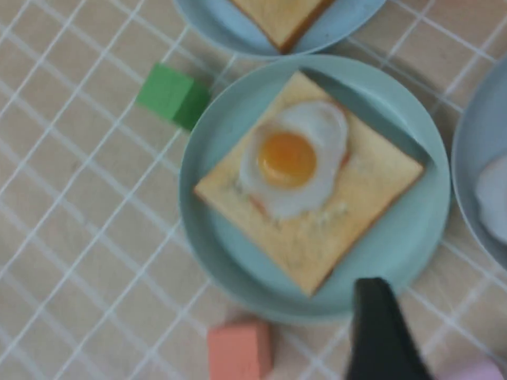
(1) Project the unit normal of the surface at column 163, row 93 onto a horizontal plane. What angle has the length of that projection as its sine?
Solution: 1 deg
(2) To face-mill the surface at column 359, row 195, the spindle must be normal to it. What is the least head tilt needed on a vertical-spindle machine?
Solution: 4 deg
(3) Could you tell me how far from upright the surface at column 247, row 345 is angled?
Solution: 90 deg
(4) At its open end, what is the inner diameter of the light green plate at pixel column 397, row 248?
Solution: 0.177 m
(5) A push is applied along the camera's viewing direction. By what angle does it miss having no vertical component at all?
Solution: 73 deg
